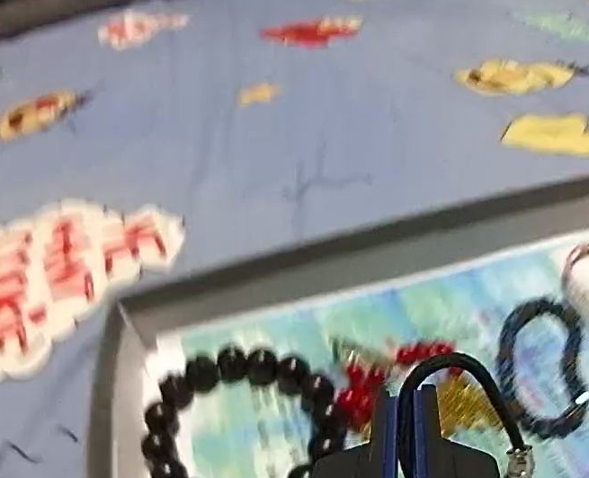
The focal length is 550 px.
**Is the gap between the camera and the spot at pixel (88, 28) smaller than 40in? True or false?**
True

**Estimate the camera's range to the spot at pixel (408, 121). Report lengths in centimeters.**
Roughly 42.3cm.

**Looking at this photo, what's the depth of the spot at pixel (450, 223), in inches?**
The spot at pixel (450, 223) sits about 10.2in away.

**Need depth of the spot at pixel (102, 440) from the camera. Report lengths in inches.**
Maybe 7.5in.

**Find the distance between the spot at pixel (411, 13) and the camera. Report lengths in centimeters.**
It's 71.8cm away.

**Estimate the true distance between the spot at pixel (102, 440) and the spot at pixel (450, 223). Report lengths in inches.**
roughly 7.2in

